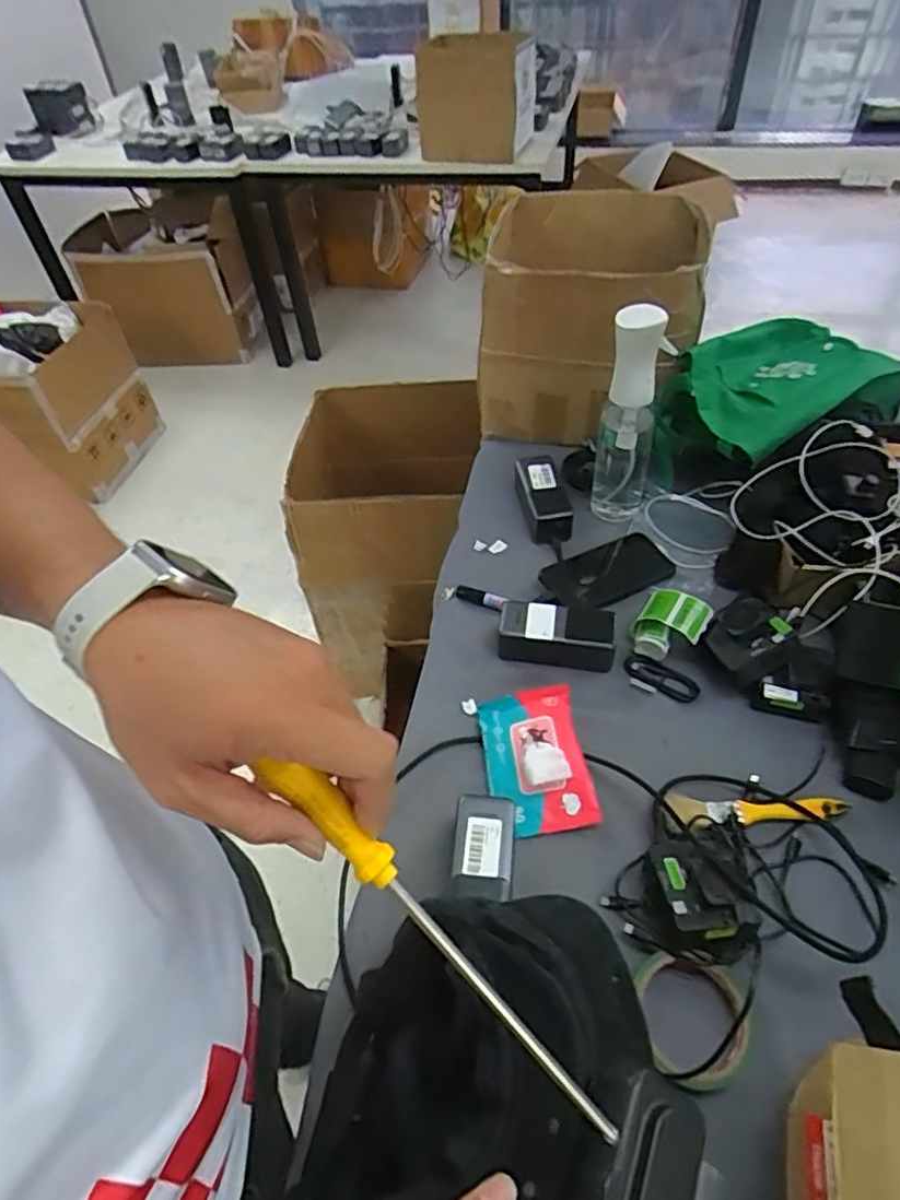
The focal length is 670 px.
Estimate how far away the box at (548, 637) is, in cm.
75.0
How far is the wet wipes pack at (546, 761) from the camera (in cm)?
66.6
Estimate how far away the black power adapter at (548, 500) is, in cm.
88.5
